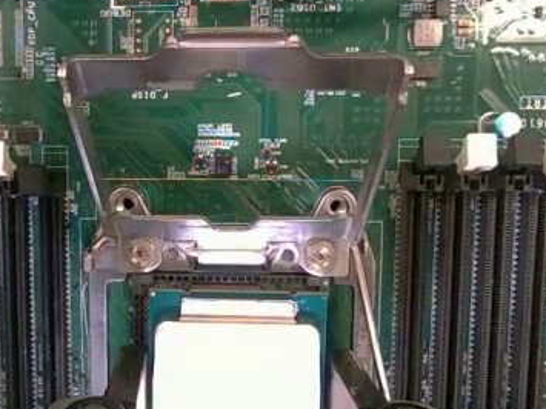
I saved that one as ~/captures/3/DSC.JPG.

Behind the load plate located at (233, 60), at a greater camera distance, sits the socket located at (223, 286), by two inches.
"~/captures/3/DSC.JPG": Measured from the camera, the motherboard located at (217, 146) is six inches away.
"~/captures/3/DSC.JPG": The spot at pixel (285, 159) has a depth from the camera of six inches.
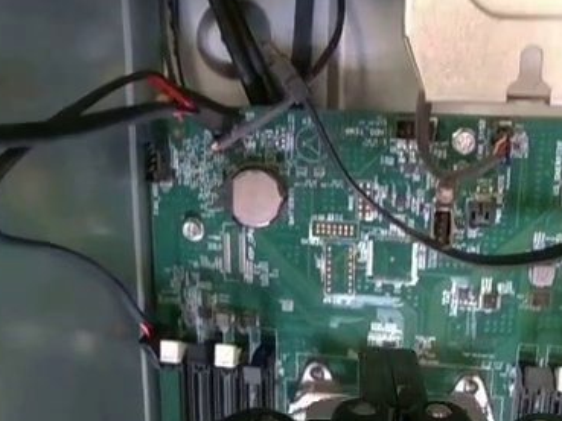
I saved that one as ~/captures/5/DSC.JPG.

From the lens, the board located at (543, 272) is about eight inches away.
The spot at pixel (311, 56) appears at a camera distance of nine inches.
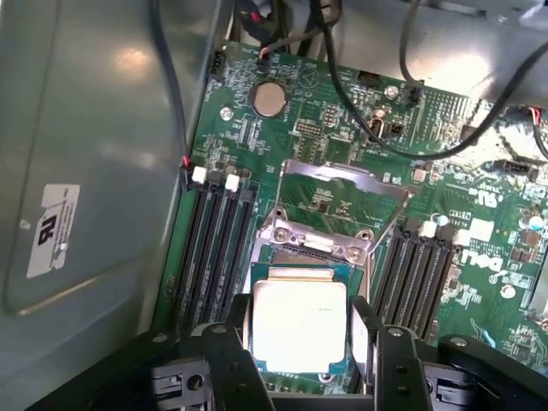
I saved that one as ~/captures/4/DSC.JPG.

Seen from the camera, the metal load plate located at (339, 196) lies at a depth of eight inches.
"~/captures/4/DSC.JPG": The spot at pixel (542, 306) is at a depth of eight inches.
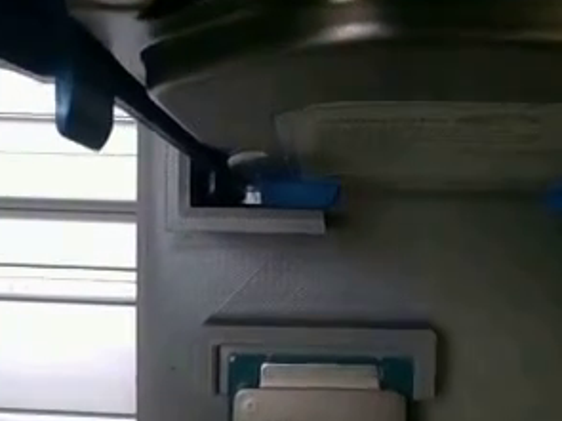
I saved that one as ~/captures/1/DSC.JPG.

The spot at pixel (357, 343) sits seven inches from the camera.
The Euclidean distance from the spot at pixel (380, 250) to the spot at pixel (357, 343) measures one inch.
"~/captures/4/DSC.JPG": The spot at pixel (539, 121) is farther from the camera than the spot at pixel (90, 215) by two inches.
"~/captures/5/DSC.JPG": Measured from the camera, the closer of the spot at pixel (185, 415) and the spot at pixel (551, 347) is the spot at pixel (551, 347).
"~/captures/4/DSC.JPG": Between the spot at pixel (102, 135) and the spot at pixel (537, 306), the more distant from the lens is the spot at pixel (537, 306).
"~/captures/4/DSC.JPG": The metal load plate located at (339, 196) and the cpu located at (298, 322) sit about four inches from each other.
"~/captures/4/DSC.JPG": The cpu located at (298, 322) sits six inches from the camera.
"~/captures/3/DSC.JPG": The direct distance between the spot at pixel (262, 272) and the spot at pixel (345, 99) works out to two inches.
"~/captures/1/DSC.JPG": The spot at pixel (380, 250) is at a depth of seven inches.
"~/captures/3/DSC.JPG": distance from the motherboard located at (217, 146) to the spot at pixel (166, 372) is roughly two inches
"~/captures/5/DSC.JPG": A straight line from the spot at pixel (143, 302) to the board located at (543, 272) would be six inches long.
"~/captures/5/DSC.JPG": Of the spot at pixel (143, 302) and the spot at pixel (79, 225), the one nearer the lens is the spot at pixel (79, 225).
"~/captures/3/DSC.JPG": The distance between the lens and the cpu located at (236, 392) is six inches.
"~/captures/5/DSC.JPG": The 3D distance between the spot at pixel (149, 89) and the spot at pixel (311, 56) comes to two inches.
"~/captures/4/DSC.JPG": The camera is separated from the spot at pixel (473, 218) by eight inches.
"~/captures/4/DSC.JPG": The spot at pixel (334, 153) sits eight inches from the camera.
